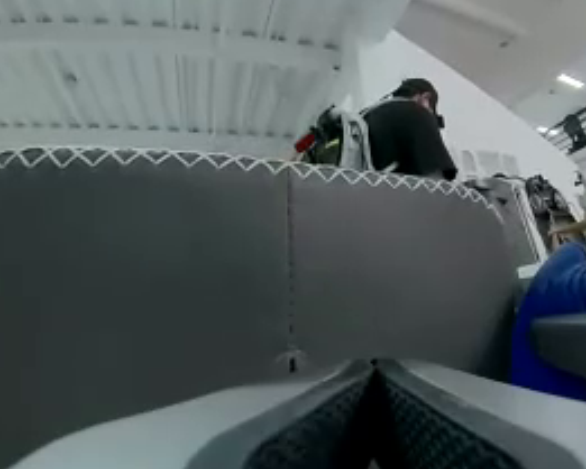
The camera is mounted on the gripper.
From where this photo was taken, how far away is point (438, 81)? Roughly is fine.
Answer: approximately 352 centimetres
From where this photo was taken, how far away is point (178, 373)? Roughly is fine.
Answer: approximately 13 centimetres
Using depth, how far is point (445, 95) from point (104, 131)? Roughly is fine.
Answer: approximately 417 centimetres
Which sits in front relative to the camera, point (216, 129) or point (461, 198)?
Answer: point (461, 198)
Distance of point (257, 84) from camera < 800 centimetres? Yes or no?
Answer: yes
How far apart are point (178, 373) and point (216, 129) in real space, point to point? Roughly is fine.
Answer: approximately 432 centimetres
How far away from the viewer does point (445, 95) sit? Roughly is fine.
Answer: approximately 349 centimetres
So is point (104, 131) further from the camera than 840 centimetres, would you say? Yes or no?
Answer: no
